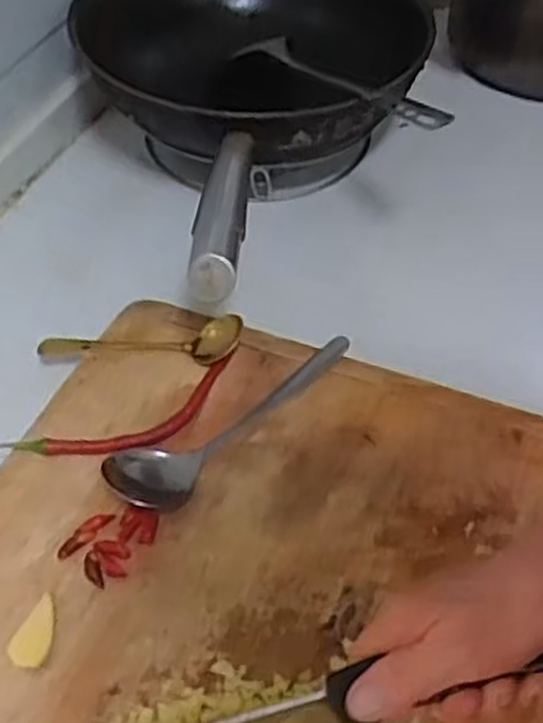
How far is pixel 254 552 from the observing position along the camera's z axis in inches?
19.95

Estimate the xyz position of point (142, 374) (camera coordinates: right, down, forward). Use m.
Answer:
(-0.093, 0.011, 0.604)

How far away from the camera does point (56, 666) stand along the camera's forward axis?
46.3 cm

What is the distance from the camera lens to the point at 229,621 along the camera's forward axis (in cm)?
48.2

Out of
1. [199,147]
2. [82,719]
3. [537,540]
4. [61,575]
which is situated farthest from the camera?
[199,147]

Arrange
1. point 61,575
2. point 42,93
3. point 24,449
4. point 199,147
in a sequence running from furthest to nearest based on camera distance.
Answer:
1. point 42,93
2. point 199,147
3. point 24,449
4. point 61,575

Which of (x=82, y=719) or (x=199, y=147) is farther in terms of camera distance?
(x=199, y=147)

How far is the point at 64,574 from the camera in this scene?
49.8 cm

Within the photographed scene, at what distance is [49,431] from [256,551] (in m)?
0.162

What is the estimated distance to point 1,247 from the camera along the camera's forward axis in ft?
2.398

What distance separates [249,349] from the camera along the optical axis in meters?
0.607

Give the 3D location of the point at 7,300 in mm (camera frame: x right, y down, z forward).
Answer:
(-218, -49, 700)

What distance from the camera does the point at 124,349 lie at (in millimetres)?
613

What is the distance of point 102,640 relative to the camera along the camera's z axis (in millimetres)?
473

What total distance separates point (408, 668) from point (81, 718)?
0.207 meters

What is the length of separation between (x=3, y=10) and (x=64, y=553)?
37.16 inches

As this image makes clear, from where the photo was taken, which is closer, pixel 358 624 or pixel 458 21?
pixel 358 624

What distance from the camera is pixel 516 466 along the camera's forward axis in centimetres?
53.8

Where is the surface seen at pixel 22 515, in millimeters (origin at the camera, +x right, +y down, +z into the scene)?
(-157, 98, 524)

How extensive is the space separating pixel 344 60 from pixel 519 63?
0.749 feet

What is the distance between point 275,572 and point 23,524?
0.527 feet

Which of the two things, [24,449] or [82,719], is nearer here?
[82,719]

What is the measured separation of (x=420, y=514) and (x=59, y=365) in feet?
0.976
